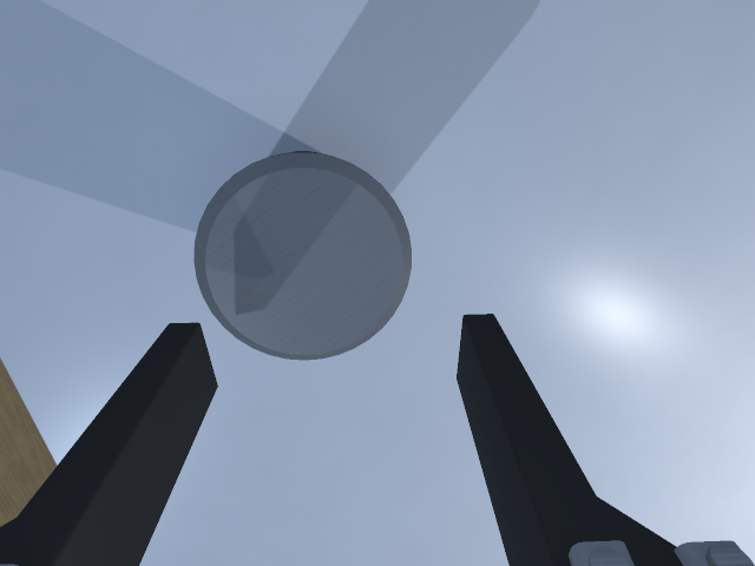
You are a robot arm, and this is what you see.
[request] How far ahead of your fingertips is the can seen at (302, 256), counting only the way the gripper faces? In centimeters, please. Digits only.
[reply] 2.5
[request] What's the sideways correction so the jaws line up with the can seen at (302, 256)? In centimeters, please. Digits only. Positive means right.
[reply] -1.0
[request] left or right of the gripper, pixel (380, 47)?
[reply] right
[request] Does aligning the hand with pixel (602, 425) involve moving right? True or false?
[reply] True.
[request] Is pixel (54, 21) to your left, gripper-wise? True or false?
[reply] True.
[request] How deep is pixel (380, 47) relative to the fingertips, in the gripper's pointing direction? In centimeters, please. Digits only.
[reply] 16.5
